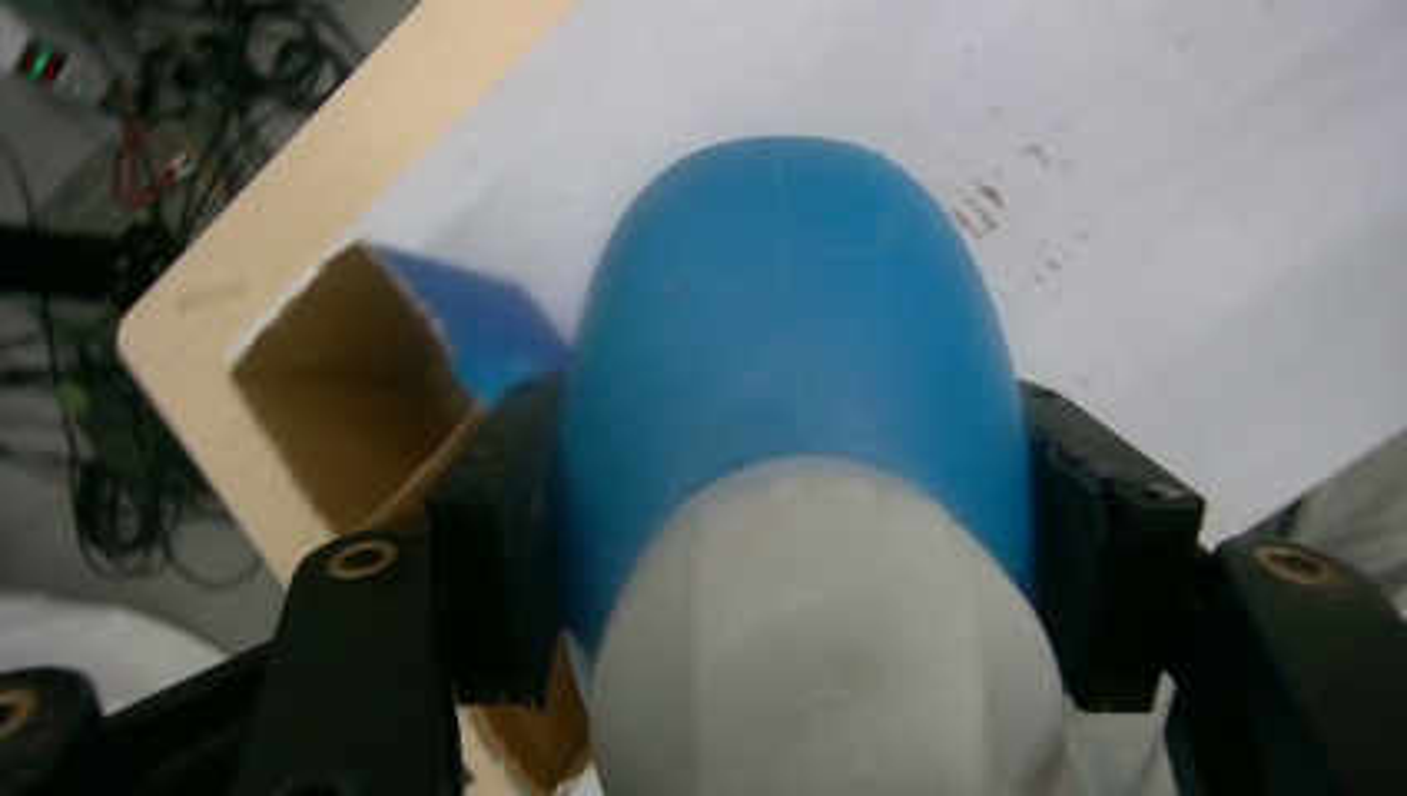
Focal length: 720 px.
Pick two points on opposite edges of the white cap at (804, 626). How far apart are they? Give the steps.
Real span: about 3.6 cm
Endpoints: (608, 626), (1036, 626)
Span in pixels = 1036 - 608 = 428 px
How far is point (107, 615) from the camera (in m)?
1.398
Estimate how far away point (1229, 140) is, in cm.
39.4
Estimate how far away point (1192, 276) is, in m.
0.401
